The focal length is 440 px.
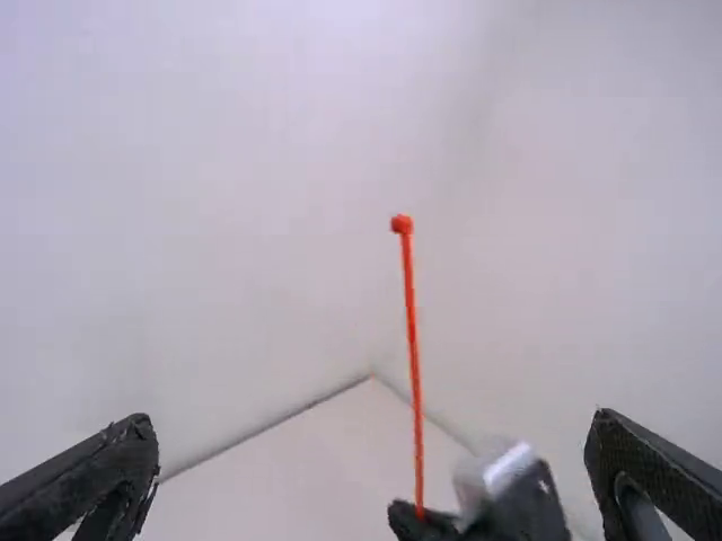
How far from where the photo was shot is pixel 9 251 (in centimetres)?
34.7

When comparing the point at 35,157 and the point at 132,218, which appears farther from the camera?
the point at 132,218

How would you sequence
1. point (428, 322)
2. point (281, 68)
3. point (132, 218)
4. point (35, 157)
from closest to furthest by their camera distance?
point (35, 157) → point (132, 218) → point (281, 68) → point (428, 322)

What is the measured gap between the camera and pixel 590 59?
829mm

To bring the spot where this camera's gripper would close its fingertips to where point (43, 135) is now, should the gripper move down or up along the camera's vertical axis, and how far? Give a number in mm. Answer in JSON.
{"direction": "up", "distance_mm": 139}

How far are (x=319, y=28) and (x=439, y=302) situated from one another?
680 millimetres

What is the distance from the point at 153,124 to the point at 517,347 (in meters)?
0.802

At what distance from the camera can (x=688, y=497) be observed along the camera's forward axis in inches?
2.56

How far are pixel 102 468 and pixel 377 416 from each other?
94.7 centimetres

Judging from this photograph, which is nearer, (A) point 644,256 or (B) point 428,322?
(A) point 644,256

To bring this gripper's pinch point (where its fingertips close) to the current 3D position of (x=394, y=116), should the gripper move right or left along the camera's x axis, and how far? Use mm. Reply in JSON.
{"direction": "right", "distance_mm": 35}

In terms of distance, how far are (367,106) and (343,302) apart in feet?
1.144

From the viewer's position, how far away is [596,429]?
0.091 metres

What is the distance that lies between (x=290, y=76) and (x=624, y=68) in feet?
2.173

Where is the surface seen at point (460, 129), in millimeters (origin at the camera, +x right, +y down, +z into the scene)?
(176, -285, 858)

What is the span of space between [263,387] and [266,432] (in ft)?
0.396

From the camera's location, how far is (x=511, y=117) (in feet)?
3.006

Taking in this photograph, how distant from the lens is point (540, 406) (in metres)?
0.920

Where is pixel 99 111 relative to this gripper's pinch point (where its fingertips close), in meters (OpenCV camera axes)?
(-0.217, -0.166, 0.254)

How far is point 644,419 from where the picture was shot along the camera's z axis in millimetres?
819

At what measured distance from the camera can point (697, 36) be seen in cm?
74.2

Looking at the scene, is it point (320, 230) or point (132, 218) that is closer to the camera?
point (132, 218)

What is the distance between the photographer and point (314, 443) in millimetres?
823

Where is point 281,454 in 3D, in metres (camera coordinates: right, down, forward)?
(-0.155, 0.314, 0.764)

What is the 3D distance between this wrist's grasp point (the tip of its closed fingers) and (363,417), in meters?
0.902

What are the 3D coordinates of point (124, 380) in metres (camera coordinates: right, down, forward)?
(-0.283, 0.121, 0.502)

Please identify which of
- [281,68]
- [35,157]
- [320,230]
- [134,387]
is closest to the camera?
[35,157]
